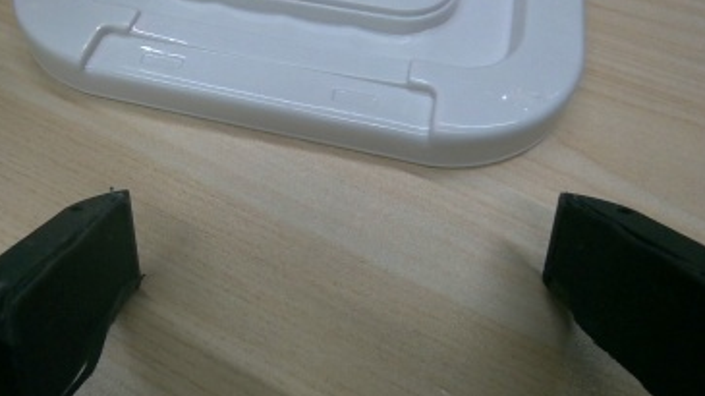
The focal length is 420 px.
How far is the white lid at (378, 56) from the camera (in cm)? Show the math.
Physical size ≈ 15.0 cm
Opposite edges: (37, 56), (582, 56)
Size in pixels = 582 − 37 = 545 px
Depth = focal length × physical size / size in pixels = 420 × 15.0 / 545 = 11.6 cm
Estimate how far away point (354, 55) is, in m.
0.117
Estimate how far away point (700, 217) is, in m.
0.104
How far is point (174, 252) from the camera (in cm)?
10.0
